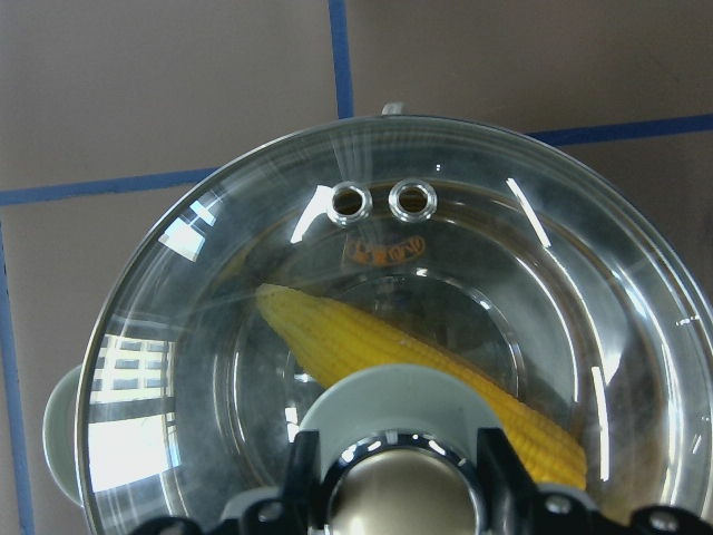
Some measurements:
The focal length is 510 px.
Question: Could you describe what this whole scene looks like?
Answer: A shiny metal pot covered by a clear glass lid sits on a grey-brown tiled surface with blue lines between the tiles, and a yellow ear of corn is visible through the lid. Black gripper parts and a round, metallic knob-like piece are at the bottom edge, and bright window reflections show on the glass.

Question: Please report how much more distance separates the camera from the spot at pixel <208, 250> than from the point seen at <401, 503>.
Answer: My estimate is 7.9 centimeters.

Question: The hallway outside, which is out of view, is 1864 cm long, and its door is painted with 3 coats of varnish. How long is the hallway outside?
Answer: 1864 cm

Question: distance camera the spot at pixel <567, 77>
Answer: Roughly 32.0 centimeters from the viewpoint.

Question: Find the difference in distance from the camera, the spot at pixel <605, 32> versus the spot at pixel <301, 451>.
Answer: Just about 18.1 centimeters.

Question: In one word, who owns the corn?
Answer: Unknown

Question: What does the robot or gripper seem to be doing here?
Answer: Handling the pot's glass lid

